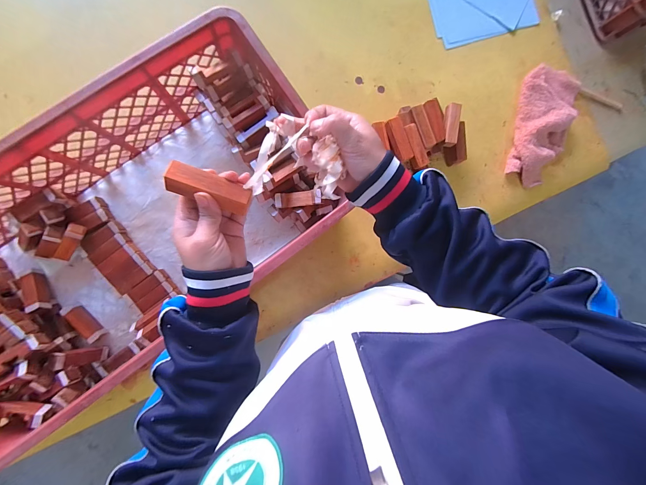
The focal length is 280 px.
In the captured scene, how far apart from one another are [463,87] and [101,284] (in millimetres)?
818

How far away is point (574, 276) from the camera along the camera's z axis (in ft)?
0.899

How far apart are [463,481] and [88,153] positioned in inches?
23.19

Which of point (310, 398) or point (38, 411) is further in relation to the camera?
point (38, 411)

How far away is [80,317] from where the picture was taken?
1.623ft

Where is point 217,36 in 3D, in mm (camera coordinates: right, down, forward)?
(-147, -289, 397)

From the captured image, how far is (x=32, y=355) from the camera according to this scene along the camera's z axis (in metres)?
0.422

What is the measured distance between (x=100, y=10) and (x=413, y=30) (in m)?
0.597

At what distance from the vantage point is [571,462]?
140mm

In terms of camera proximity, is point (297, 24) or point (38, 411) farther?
point (297, 24)

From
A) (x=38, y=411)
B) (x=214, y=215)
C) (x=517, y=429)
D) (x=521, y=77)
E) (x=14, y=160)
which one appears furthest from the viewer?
(x=521, y=77)

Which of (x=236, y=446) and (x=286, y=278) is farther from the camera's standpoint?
(x=286, y=278)

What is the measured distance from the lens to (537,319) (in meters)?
0.252

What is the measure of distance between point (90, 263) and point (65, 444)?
1.246 meters

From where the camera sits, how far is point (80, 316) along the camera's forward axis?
1.622 feet

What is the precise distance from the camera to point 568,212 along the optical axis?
141.5 centimetres

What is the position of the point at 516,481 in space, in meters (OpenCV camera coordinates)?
(0.095, 0.117, 0.139)

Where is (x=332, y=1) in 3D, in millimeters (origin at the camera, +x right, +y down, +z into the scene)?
(20, -489, 577)

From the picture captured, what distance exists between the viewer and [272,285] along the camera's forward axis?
0.570 metres

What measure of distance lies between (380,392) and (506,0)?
2.756 feet

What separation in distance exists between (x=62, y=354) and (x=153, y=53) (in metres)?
0.468

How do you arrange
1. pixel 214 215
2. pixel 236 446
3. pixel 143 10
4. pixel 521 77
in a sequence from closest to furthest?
pixel 236 446, pixel 214 215, pixel 143 10, pixel 521 77

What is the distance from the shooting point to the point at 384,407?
20.0 cm
